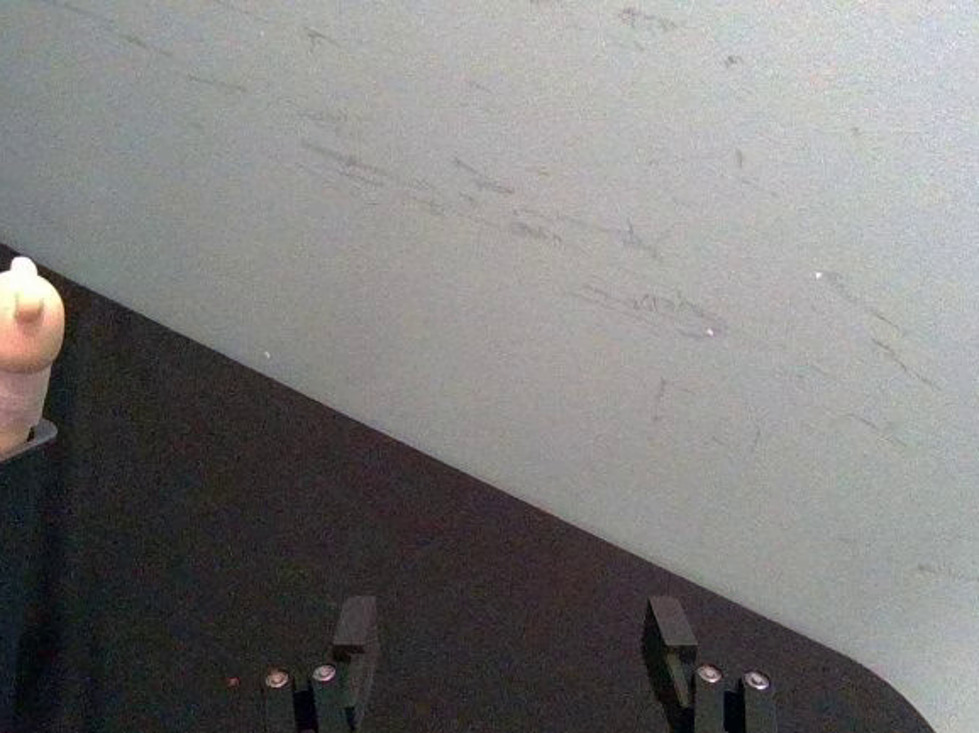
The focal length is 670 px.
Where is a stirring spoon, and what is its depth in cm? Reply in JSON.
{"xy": [9, 349], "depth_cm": 13.8}
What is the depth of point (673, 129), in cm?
35.0
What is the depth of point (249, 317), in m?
0.464
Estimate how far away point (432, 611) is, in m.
0.331
